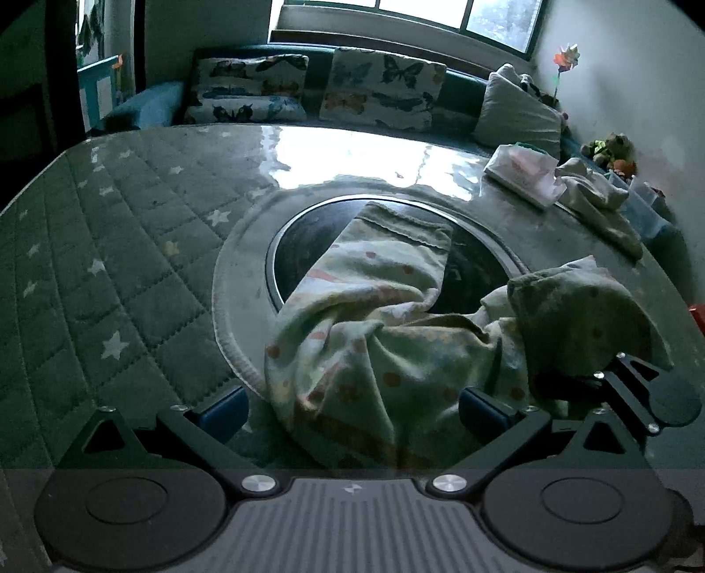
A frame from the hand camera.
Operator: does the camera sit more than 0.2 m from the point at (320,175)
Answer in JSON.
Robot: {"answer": true}
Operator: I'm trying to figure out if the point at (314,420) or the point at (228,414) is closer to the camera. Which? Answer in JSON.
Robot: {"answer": "point at (228,414)"}
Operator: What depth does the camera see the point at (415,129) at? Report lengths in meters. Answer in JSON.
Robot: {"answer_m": 1.520}
